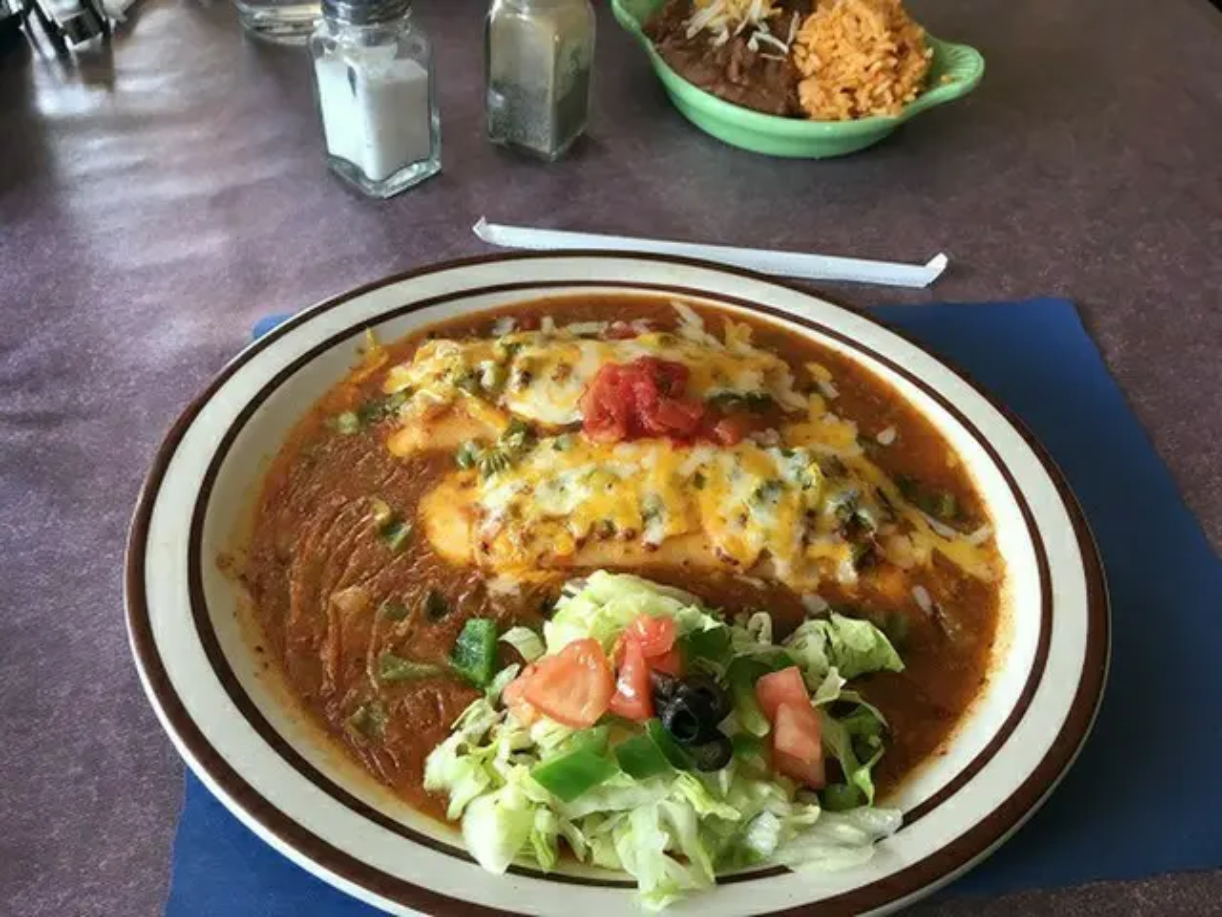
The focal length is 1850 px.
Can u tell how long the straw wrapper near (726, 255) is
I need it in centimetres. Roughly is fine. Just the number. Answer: 20
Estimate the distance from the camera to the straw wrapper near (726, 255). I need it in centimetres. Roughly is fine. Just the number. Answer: 76
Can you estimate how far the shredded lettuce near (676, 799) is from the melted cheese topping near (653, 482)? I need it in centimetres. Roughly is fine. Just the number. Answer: 13
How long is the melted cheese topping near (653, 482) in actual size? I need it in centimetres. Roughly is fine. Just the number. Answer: 20
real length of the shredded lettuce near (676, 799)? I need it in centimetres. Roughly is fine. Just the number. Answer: 13
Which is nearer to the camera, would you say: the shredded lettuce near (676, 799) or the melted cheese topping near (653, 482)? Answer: shredded lettuce
